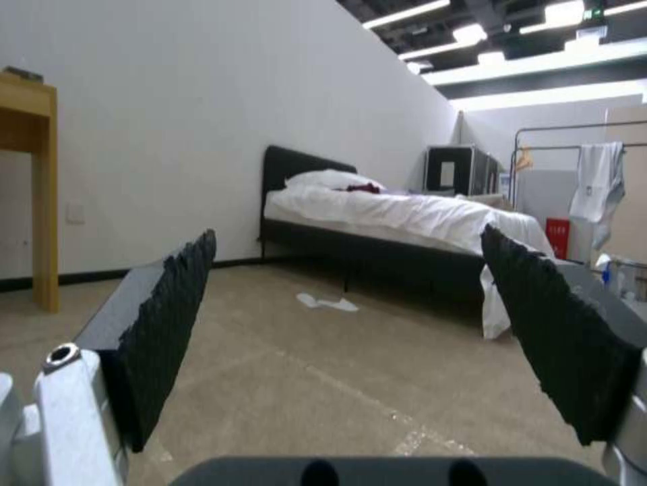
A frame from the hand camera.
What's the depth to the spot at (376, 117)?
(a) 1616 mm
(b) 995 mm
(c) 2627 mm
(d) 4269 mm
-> (d)
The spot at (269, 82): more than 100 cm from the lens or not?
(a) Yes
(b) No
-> (a)
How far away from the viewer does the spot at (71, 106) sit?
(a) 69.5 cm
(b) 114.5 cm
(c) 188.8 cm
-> (c)
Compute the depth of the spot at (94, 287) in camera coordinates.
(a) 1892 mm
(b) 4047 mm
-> (a)
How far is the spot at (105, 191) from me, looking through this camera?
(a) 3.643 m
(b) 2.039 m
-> (b)
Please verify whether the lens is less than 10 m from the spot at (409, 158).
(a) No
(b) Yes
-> (b)
